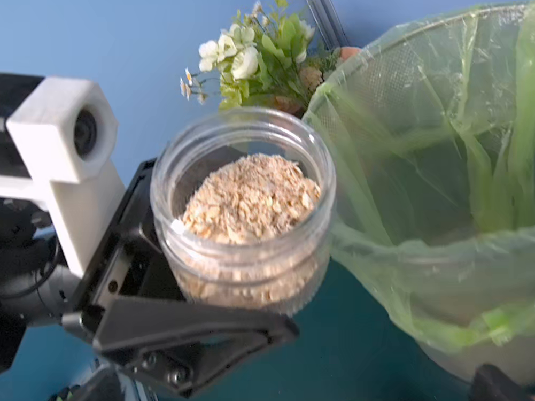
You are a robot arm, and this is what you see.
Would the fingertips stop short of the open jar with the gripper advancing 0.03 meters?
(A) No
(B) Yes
B

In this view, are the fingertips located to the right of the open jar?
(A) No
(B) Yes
B

